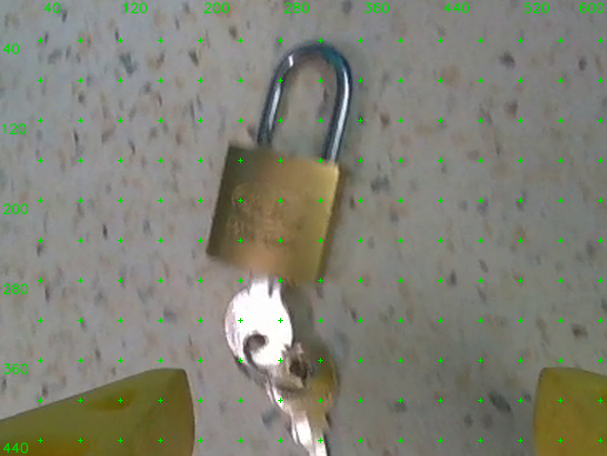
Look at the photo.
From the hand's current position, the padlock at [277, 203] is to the left.
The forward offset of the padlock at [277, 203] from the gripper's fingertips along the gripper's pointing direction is 4.1 cm.
